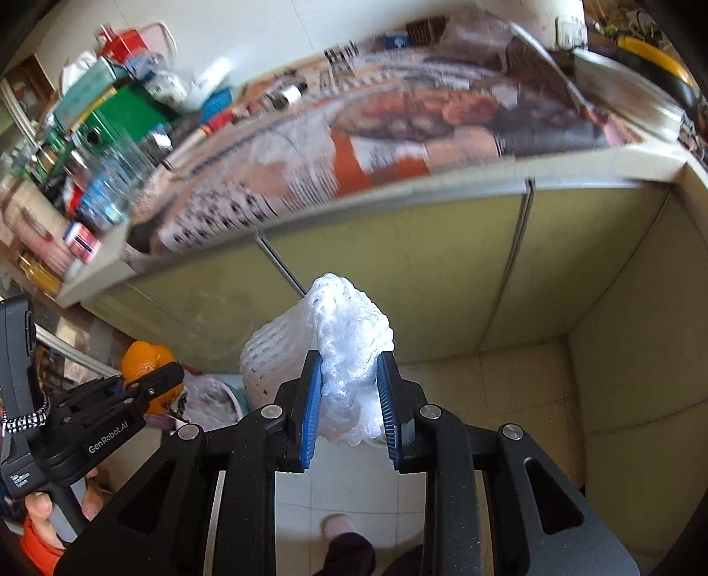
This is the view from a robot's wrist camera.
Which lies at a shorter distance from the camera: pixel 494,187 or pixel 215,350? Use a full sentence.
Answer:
From the camera's viewpoint, the closer of pixel 494,187 and pixel 215,350 is pixel 494,187.
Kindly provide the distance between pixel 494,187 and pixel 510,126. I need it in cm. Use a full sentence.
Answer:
In the real scene, pixel 494,187 and pixel 510,126 are separated by 6.5 centimetres, point to point.
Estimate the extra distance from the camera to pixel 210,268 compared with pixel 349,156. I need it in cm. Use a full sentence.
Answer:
The difference in camera distance, pixel 210,268 minus pixel 349,156, is 13.7 centimetres.
